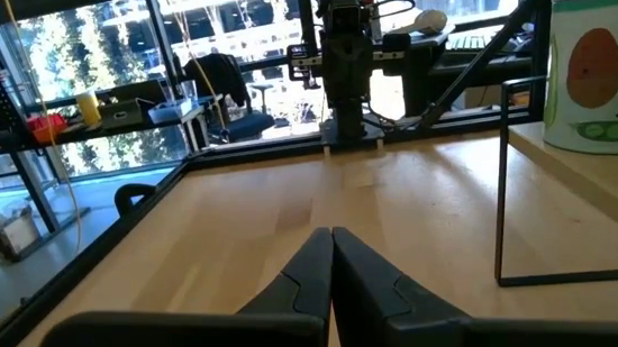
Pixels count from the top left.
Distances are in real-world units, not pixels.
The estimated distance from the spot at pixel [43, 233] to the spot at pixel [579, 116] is 3.462 metres.
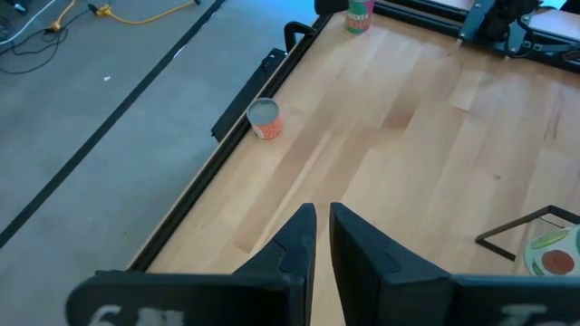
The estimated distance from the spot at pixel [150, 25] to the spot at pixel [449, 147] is 2.234 metres.
